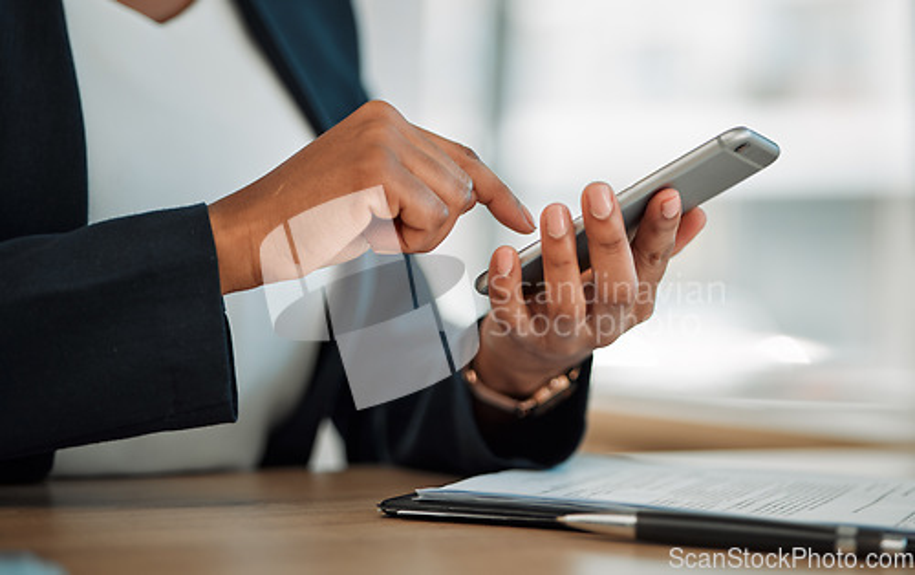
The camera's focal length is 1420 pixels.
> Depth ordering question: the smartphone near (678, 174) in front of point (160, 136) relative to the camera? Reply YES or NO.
YES.
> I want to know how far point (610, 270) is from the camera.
61.9 cm.
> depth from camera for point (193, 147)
73.7 cm.
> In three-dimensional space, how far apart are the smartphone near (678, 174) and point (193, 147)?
27.4 cm.
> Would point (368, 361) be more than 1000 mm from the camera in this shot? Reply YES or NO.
NO.
